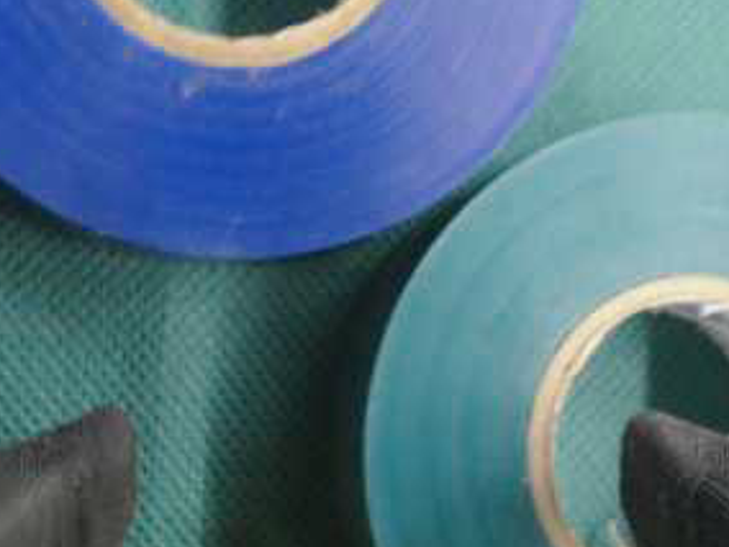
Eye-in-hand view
1. If I'm looking through this camera, how far away is the spot at x=124, y=391?
Options: 0.099 m | 0.542 m | 0.175 m | 0.308 m
0.175 m
2. Give the depth of the spot at x=689, y=44 relative to the camera.
Options: 0.421 m | 0.919 m | 0.088 m | 0.193 m
0.193 m
3. Find the depth of the spot at x=42, y=530.
Options: 0.135 m | 0.272 m
0.135 m
